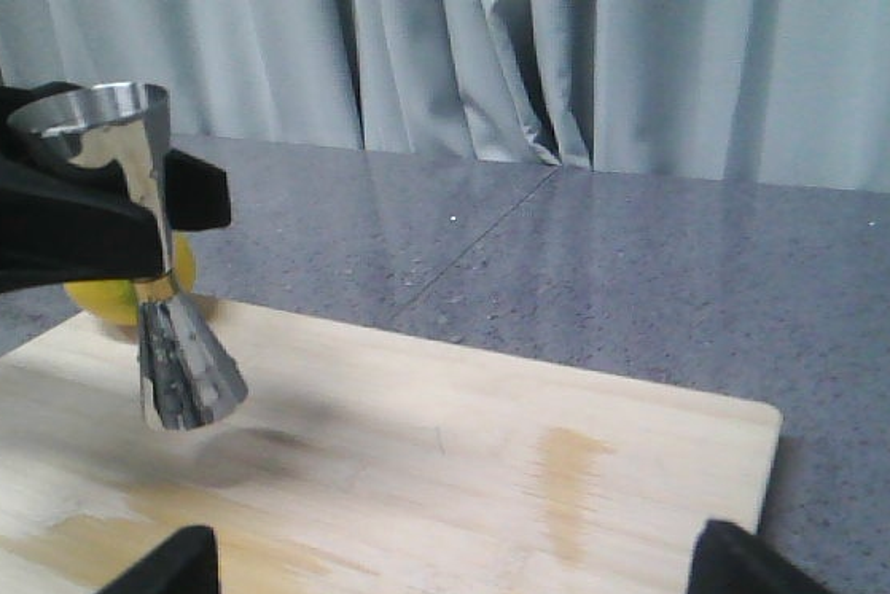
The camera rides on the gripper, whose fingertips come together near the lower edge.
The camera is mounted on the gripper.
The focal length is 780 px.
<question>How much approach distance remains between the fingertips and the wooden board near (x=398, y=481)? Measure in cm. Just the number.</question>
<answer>16.8</answer>
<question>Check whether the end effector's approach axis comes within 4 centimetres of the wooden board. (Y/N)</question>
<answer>N</answer>
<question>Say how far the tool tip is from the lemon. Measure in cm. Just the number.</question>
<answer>32.8</answer>
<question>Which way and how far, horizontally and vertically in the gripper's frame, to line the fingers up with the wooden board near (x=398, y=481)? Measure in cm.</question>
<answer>2.4 to the left / 7.7 down</answer>
